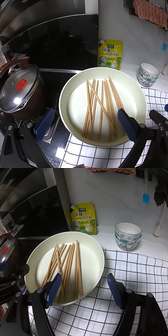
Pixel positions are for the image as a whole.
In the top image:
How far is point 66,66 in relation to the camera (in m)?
0.425

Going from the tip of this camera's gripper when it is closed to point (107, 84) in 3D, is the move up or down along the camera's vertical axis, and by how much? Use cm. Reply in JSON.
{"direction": "up", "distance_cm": 3.8}

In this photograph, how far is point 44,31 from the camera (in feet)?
0.957

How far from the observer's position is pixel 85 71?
12.42 inches

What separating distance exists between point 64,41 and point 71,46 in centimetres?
3.9

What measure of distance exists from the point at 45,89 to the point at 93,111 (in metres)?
0.181

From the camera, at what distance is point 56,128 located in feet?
0.784

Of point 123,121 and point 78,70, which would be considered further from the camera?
point 78,70

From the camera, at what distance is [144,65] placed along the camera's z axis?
32.9cm

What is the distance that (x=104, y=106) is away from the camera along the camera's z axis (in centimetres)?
26.8

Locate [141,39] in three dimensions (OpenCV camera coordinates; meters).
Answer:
(0.289, -0.233, 0.279)

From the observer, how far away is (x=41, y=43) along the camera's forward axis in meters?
0.345

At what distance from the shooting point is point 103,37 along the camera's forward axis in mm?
341

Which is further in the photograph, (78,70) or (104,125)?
(78,70)

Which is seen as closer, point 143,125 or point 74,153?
point 143,125

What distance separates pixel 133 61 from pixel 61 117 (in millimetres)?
453

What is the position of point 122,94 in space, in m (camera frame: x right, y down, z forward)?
(0.158, 0.042, 0.293)

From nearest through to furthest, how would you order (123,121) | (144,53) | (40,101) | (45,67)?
1. (123,121)
2. (40,101)
3. (144,53)
4. (45,67)

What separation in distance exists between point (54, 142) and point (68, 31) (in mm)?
431

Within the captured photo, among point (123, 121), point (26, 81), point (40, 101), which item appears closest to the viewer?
point (123, 121)

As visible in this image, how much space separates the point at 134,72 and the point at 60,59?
1.434 feet

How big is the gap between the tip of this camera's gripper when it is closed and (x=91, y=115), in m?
0.139

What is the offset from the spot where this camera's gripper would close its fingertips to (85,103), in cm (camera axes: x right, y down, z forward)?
(0.0, 3.2, 15.2)

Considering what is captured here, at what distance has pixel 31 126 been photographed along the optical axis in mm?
61

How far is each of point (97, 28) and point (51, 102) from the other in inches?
13.03

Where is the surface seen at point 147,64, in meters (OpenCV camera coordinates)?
(0.346, -0.113, 0.324)

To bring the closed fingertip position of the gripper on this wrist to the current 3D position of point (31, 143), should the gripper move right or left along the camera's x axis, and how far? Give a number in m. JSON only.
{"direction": "left", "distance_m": 0.047}
